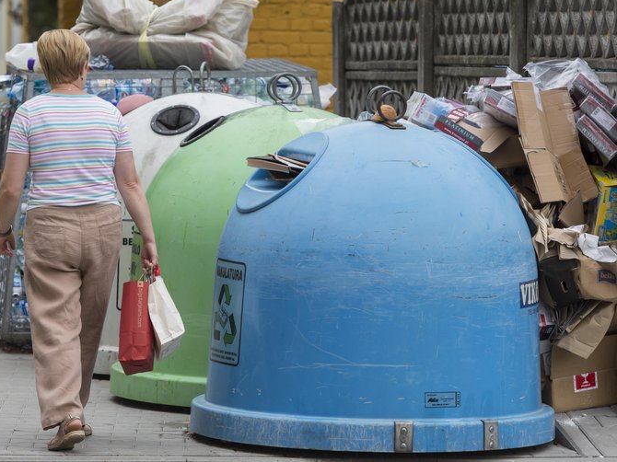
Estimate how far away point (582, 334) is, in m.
11.258
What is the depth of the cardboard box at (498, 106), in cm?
1189.1
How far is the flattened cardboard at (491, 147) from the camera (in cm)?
1198.4
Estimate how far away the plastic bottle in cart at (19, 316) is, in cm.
1496.1
